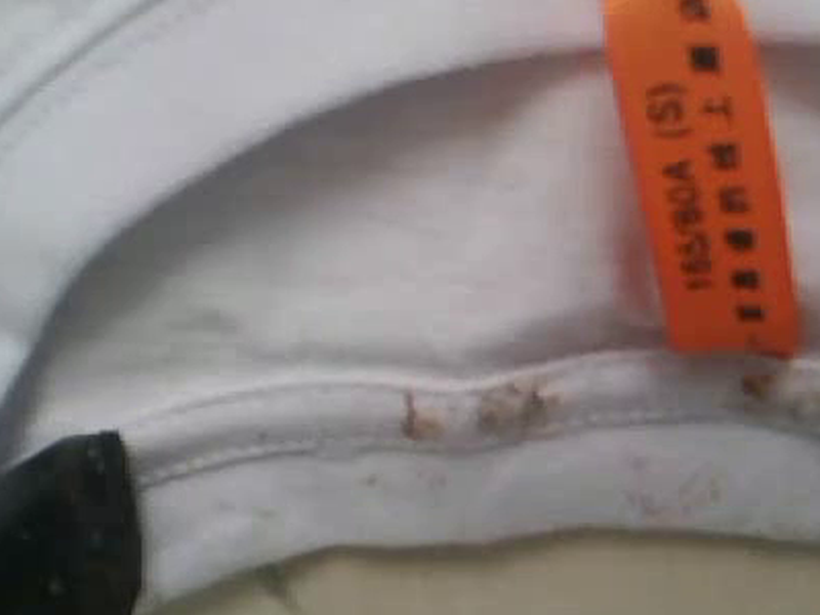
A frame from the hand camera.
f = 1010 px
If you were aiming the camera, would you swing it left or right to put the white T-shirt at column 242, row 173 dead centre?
left
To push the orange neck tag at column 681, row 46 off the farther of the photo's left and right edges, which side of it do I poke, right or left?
right
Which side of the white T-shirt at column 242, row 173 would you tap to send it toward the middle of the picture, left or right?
left
